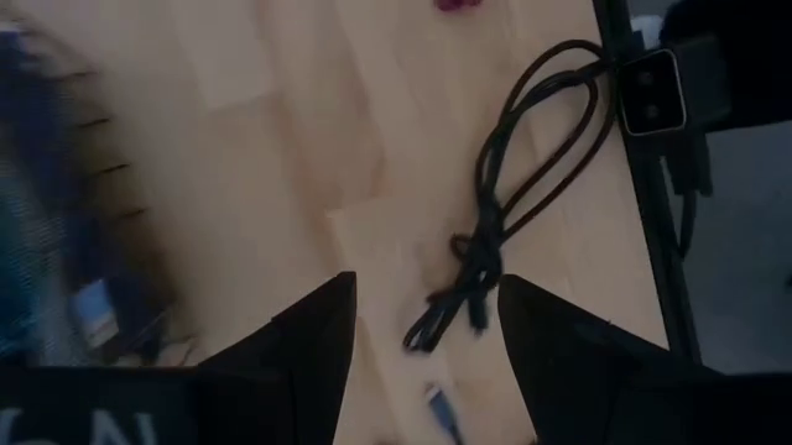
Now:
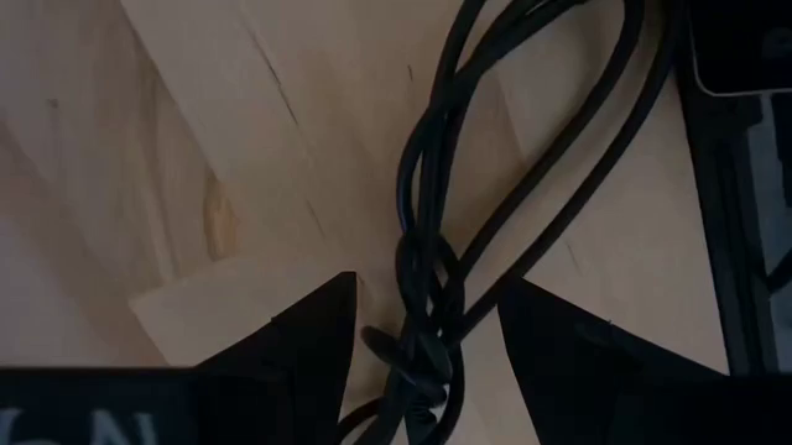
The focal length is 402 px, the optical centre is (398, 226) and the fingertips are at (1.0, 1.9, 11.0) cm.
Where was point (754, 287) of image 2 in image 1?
[672, 258]
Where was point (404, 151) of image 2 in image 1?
[482, 147]
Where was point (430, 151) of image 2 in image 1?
[494, 148]
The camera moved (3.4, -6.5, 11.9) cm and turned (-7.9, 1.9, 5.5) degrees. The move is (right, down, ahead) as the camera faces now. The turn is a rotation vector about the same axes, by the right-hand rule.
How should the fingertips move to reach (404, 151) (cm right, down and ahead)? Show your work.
In image 1: (482, 147)
Lens distortion: small
Corrected for the turn = (482, 147) rotated by (7.9, -1.9, -5.5) degrees = (460, 81)
Disparity in y = 81 - 151 = -70 px
Pixels from centre = 81 - 226 = -145 px
Depth = (focal length × move down - pixels from centre × move ahead) / disparity = (402 × (-6.5) - (-145) × 11.9) / (-70) = (-2613 - (-1725.5)) / (-70) = -887.5 / (-70) = 12.7 cm
Right of the camera = (x - centre x) × depth / focal length = (404 - 398) × 12.7 / 402 = 0.2 cm
Down from the camera = (y - centre y) × depth / focal length = (151 - 226) × 12.7 / 402 = -2.4 cm
From the fingertips = (right, down, depth) - fingertips = (0.2, -2.4, 12.7) - (1.0, 1.9, 11.0) = (-0.8, -4.3, 1.7) cm
Between the fingers? no
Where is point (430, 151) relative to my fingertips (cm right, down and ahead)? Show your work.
In image 1: (494, 148)
Lens distortion: small
Corrected for the turn = (494, 148) rotated by (7.9, -1.9, -5.5) degrees = (473, 81)
Disparity in y = 81 - 151 = -70 px
Pixels from centre = 81 - 226 = -145 px
Depth = (focal length × move down - pixels from centre × move ahead) / disparity = (402 × (-6.5) - (-145) × 11.9) / (-70) = (-2613 - (-1725.5)) / (-70) = -887.5 / (-70) = 12.7 cm
Right of the camera = (x - centre x) × depth / focal length = (430 - 398) × 12.7 / 402 = 1.0 cm
Down from the camera = (y - centre y) × depth / focal length = (151 - 226) × 12.7 / 402 = -2.4 cm
From the fingertips = (right, down, depth) - fingertips = (1.0, -2.4, 12.7) - (1.0, 1.9, 11.0) = (0.0, -4.3, 1.7) cm
Between the fingers? no
